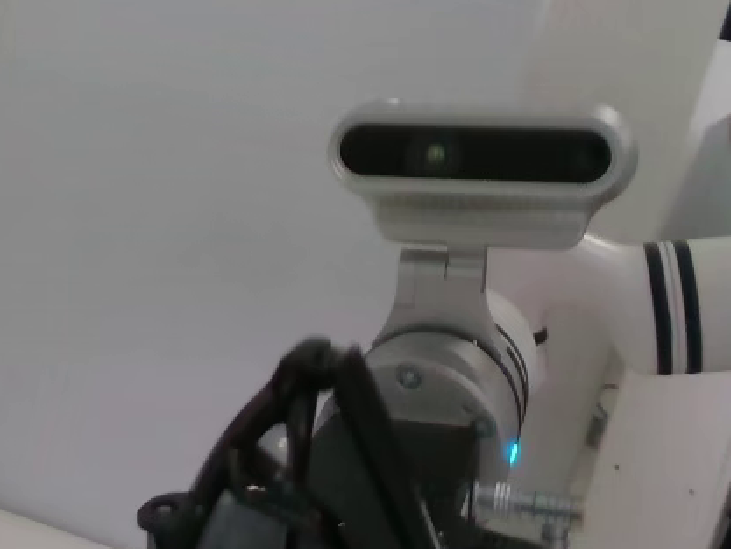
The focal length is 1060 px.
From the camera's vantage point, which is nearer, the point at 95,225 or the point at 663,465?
the point at 95,225

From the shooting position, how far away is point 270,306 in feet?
2.508

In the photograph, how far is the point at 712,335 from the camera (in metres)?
0.596

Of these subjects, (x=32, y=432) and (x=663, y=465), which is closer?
(x=32, y=432)

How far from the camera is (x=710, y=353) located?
60.1 cm

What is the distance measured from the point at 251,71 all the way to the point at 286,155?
0.219 ft

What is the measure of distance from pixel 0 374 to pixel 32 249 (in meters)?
0.094

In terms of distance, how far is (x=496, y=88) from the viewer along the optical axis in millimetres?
752

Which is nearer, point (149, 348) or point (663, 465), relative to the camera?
point (149, 348)

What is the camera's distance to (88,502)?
2.536 ft

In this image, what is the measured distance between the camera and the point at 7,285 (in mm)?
775

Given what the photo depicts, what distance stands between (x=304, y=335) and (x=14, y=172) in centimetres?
24.6

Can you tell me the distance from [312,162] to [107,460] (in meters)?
0.262

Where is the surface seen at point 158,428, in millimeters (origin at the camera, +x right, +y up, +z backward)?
(-149, -111, -770)

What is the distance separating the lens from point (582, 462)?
6.407ft

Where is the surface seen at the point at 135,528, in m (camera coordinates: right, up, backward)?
(-0.164, -0.182, -0.768)

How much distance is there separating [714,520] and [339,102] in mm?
1396

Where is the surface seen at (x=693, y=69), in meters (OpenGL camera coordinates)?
(0.572, 0.361, -1.899)

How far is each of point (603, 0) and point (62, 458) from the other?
1334mm

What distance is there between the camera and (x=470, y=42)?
75.4 cm

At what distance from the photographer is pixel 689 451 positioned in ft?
6.207
